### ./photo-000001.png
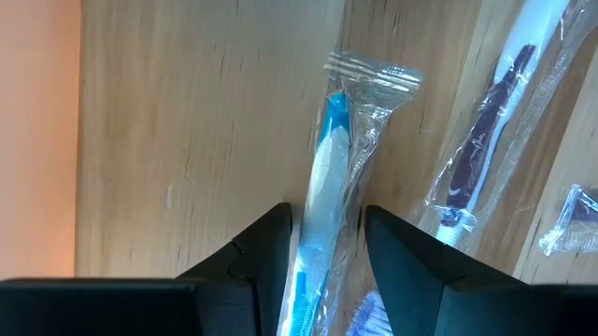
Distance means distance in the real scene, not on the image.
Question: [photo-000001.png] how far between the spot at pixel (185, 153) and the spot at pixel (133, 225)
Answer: 3.0 cm

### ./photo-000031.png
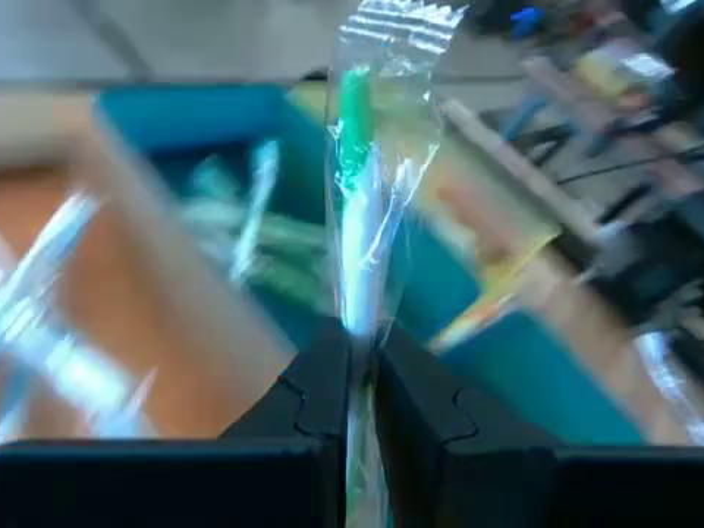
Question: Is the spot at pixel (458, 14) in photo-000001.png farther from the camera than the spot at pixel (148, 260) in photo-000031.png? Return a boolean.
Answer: false

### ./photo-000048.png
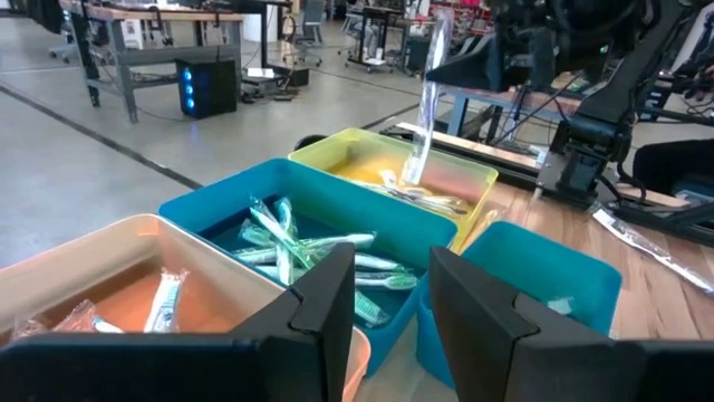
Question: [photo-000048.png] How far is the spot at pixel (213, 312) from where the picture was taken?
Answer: 32.2 cm

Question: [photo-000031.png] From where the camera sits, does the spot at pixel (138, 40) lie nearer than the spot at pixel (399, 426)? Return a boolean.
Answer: false

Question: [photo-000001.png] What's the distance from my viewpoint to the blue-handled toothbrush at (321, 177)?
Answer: 9.5 cm

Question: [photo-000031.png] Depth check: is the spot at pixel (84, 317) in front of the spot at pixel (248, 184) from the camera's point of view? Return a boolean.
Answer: true

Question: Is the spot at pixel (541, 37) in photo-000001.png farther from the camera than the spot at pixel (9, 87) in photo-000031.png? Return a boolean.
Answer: false

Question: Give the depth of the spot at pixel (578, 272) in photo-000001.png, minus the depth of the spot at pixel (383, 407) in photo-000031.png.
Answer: 2.1 cm

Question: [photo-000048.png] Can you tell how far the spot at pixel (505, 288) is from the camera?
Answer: 7.5 cm

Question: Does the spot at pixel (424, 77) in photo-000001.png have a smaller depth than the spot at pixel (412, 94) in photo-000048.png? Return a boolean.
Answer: true

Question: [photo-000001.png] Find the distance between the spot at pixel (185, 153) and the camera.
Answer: 9.2 cm

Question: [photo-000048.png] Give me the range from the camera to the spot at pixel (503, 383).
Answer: 6.2 cm

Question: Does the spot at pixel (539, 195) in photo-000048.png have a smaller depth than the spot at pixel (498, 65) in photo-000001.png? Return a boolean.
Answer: false

